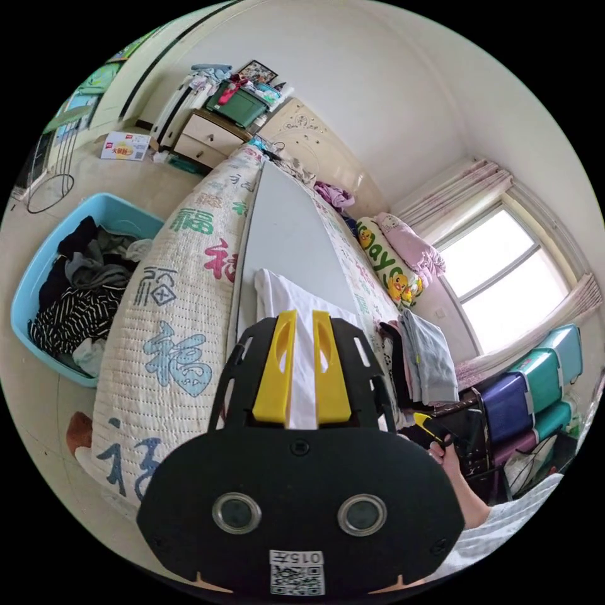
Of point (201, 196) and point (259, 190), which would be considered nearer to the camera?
point (201, 196)

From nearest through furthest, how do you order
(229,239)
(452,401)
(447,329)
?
(229,239) < (452,401) < (447,329)

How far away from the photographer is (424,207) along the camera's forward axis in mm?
2086

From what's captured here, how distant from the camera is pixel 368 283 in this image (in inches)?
48.83

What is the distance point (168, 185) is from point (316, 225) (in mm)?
1303

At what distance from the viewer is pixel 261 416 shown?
6.1 centimetres

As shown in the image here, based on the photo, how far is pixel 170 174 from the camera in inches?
40.71

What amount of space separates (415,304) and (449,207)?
5.203 feet

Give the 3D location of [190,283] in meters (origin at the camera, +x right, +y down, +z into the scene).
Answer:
(-0.214, -0.048, 0.289)

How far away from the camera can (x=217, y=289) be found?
0.332m

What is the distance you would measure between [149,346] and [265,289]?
0.839 ft

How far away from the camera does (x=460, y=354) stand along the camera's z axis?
1.530m

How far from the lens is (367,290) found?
1.112m

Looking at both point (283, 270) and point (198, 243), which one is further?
point (283, 270)

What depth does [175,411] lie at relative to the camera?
17.3 centimetres

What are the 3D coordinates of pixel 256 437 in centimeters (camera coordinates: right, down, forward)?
(-1.6, 4.2, 4.8)

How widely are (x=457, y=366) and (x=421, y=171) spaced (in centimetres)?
301.7

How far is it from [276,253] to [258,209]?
0.757ft

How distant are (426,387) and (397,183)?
10.185ft

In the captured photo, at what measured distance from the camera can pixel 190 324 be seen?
25.6cm

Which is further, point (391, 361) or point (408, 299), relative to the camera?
point (408, 299)

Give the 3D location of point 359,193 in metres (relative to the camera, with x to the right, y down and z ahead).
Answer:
(0.848, -1.782, 2.314)

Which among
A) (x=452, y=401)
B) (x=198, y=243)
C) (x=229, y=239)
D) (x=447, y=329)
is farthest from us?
(x=447, y=329)
